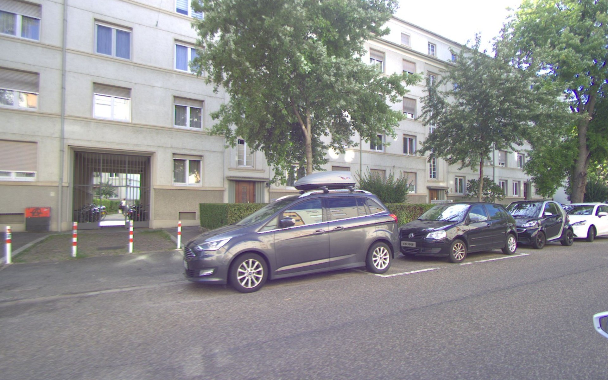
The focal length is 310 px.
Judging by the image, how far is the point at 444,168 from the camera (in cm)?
2847

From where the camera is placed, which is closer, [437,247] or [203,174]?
[437,247]

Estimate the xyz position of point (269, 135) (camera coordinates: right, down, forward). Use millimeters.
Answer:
(-1603, -2375, 13484)

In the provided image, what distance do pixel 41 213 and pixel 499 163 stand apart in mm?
38107

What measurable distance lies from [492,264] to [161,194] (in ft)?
49.2

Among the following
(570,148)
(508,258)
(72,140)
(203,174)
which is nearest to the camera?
(508,258)

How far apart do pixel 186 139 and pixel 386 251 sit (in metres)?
13.8

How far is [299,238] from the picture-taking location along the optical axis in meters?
5.58

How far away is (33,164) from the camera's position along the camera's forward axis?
13853mm

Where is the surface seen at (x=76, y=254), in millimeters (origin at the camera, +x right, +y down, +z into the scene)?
(-6282, 1618, 8504)

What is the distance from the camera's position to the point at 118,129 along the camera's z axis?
50.4 feet

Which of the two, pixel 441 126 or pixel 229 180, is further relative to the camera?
pixel 229 180

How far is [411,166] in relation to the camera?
26.1 meters

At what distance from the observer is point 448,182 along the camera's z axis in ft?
93.9

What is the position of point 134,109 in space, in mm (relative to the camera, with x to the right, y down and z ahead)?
(-8688, -4045, 15767)

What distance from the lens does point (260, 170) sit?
19251 mm

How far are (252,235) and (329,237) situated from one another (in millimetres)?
1496

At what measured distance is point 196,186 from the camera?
17159 mm

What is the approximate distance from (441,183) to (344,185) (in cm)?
2454

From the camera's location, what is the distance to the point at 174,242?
35.1 ft

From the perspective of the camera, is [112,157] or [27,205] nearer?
[27,205]

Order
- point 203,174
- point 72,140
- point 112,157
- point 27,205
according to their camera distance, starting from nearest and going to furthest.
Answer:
point 27,205 → point 72,140 → point 203,174 → point 112,157

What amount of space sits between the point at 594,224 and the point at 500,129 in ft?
16.8
